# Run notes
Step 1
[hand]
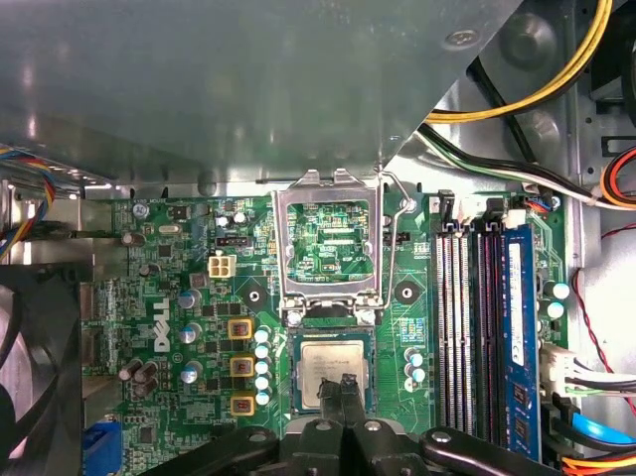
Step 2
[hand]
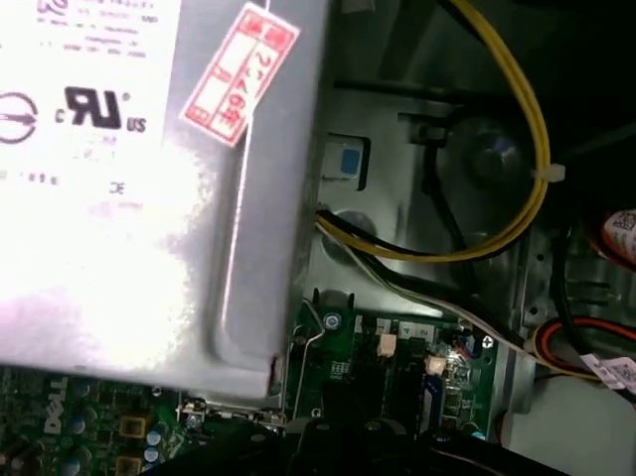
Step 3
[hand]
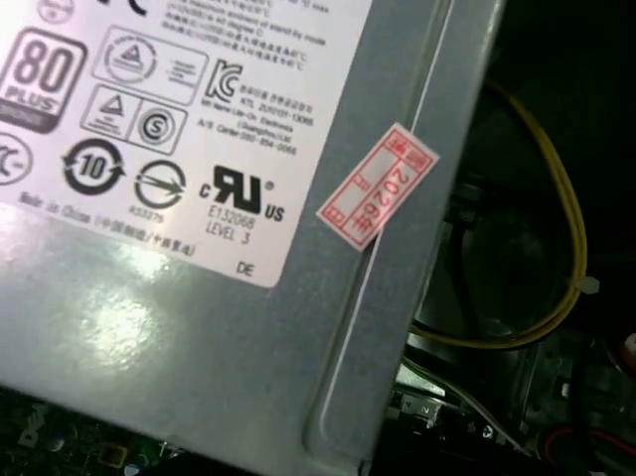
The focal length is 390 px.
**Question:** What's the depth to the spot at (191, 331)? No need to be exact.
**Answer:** About 2 in

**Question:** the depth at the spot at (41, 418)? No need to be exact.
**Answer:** About 7 in

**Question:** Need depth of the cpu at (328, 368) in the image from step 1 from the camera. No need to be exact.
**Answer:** About 7 in

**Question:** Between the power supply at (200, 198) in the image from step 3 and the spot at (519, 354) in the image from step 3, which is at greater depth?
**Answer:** The spot at (519, 354) in the image from step 3

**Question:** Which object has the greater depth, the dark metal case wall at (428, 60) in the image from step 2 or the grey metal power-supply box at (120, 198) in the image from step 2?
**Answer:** The dark metal case wall

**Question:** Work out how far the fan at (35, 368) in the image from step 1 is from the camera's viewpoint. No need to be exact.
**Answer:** About 5 in

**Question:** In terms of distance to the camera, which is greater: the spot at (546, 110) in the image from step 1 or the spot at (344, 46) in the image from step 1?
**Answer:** The spot at (546, 110) in the image from step 1

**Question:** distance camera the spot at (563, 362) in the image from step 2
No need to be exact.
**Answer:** About 6 in

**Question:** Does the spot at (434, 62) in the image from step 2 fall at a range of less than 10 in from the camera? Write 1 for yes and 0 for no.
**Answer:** 1

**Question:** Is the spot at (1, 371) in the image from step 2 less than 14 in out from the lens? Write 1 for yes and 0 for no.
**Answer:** 1

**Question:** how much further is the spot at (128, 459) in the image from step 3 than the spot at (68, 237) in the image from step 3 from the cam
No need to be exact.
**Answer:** About 5 in

